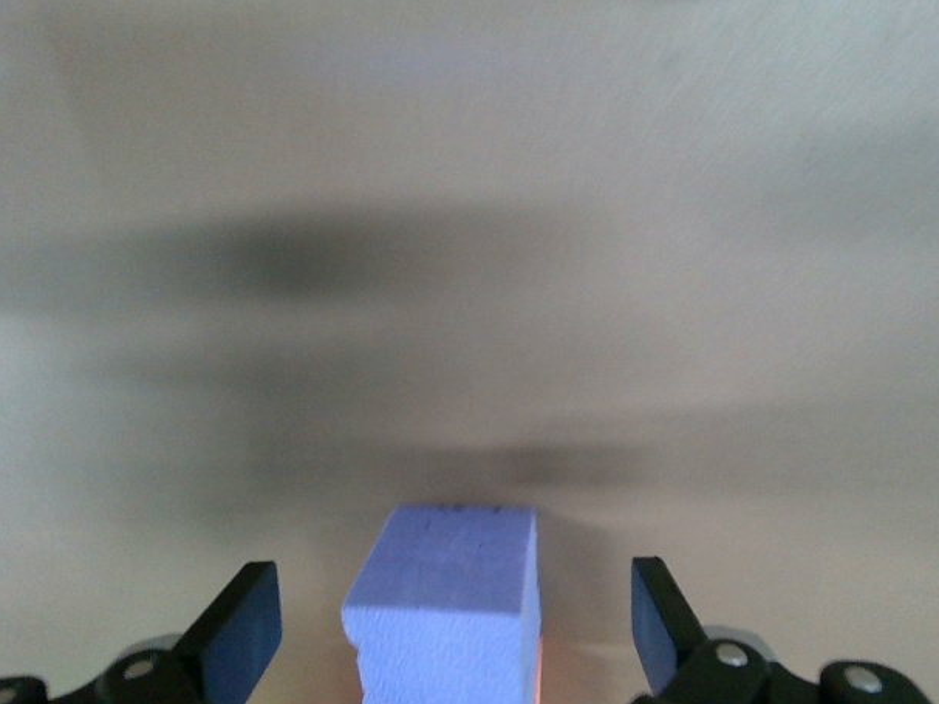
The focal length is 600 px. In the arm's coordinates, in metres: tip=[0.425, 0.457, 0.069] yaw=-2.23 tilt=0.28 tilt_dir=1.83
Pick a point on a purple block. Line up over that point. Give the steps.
Purple block: pixel (446, 602)
Spot straight below the gripper: (498, 444)
Offset right in the picture: about -0.009 m
Offset up in the picture: about -0.028 m
Picture right, in the arm's axes = (cos(yaw), sin(yaw)) = (cos(-2.23), sin(-2.23)) = (-0.612, -0.790)
Picture up, in the arm's axes = (-sin(yaw), cos(yaw)) = (0.790, -0.612)
Move = offset right * picture right + offset up * picture up = -0.009 * (-0.612, -0.790) + (-0.028) * (0.790, -0.612) = (-0.017, 0.024) m
New position = tip + move = (0.425, 0.457) + (-0.017, 0.024) = (0.408, 0.481) m
Distance to move = sqrt((-0.017)^2 + 0.024^2) = 0.029 m
Lined up already (within 0.02 m)? 0.029 >= 0.02, so no
